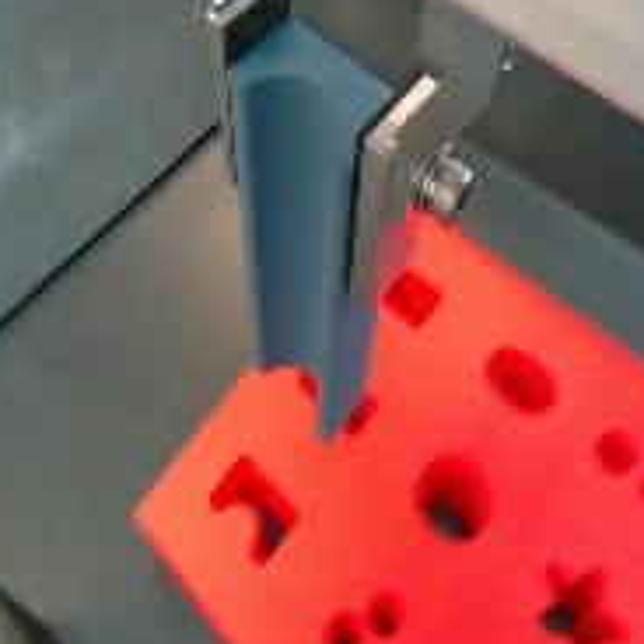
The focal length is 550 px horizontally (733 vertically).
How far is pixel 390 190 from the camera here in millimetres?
114

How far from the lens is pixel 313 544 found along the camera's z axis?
0.27m

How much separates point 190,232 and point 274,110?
0.31m

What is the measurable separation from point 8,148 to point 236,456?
10.61 inches

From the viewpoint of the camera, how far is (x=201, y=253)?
1.376ft

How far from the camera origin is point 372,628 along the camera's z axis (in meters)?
0.26

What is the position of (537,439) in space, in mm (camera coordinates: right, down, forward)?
(111, 46, 291)

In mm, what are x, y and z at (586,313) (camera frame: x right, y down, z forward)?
(180, -4, 385)

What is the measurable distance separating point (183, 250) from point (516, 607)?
0.29 metres

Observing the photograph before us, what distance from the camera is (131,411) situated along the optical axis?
1.180 feet

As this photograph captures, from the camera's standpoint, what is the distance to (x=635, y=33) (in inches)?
2.54

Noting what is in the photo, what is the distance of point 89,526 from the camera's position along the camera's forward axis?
1.064 feet

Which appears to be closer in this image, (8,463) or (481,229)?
(8,463)

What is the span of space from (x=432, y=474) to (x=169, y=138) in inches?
12.14

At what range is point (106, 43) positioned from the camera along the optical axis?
1.438 ft

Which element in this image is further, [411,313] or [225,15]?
[411,313]

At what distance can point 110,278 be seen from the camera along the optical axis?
1.350 feet

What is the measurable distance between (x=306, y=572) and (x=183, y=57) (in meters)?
0.35

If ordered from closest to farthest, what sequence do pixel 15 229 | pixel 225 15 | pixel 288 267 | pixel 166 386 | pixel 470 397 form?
pixel 225 15, pixel 288 267, pixel 470 397, pixel 166 386, pixel 15 229

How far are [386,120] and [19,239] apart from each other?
378 mm

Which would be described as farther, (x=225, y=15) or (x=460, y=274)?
(x=460, y=274)

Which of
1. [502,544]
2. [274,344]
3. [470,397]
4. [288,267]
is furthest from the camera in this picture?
[470,397]

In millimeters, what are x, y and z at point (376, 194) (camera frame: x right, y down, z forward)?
(11, -20, 115)
